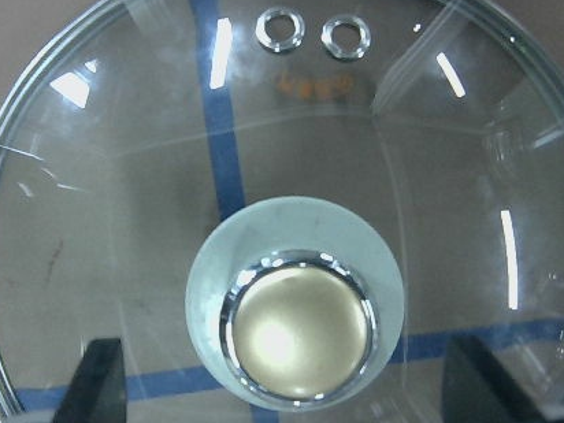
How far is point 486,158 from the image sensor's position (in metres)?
0.240

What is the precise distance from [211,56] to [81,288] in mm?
99

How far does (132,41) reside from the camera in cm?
22.7

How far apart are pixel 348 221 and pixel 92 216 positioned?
0.097 meters

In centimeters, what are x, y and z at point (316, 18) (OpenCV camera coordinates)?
(1.2, -6.9, 23.0)

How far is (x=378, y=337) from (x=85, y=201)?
120mm

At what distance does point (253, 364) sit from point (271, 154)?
0.088 m

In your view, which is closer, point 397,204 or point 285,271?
point 285,271

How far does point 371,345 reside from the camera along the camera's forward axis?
0.574ft

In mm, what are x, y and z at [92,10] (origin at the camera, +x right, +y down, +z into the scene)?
(-67, -71, 221)

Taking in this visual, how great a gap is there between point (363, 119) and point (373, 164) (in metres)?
0.017

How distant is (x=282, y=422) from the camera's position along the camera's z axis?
0.813ft

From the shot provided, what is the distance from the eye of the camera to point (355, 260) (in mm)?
194

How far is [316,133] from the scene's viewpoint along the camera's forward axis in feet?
0.771

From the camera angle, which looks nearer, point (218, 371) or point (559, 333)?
point (218, 371)

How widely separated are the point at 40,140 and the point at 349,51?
0.117 metres

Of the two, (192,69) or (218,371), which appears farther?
(192,69)

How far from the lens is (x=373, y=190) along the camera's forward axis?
0.783ft

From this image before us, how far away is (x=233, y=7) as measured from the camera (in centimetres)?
22.8

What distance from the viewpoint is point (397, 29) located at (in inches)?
9.14

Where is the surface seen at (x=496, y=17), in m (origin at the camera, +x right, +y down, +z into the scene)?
(0.076, -0.069, 0.232)
